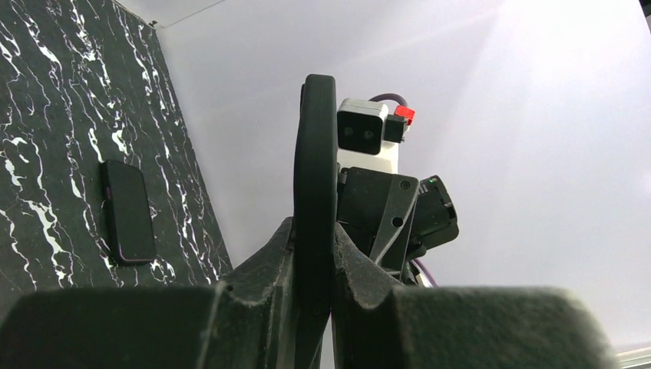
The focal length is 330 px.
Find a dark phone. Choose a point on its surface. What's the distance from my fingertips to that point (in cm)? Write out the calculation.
Where the fingertips would meet: pixel (314, 227), depth ≈ 14.9 cm
Dark phone: pixel (132, 245), depth ≈ 45.6 cm
Ahead = object depth - fingertip depth = 45.6 - 14.9 = 30.7 cm
Right of the fingertips ≈ -25.7 cm
Down from the fingertips ≈ 6.2 cm
Straight-line distance = √(ahead² + right² + down²) = √(30.7² + (-25.7)² + 6.2²) = 40.5 cm
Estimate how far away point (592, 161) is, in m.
0.664
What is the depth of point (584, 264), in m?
0.689
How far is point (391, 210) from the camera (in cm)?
25.5
